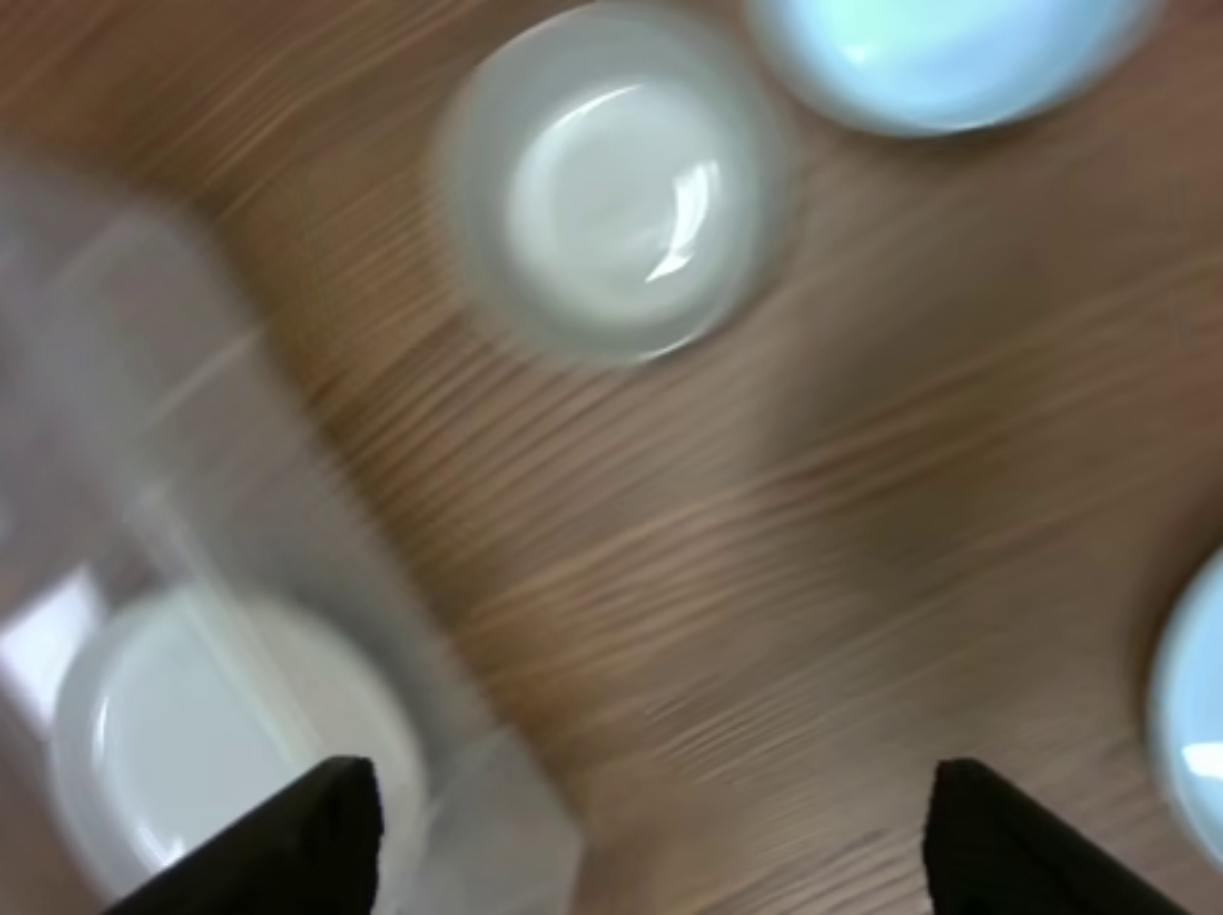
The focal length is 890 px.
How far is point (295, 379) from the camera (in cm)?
38.9
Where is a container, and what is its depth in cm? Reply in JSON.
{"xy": [50, 458], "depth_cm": 41.8}
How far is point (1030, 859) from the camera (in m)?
0.070
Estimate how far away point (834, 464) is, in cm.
35.3
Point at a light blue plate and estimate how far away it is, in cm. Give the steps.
Location: (908, 66)
Edge pixels: (777, 68), (1107, 68)
Size in the image = 1107 - 777 = 330 px
Real size ~ 11.7 cm
Depth = focal length * real size / size in the image = 890 * 11.7 / 330 = 31.6 cm
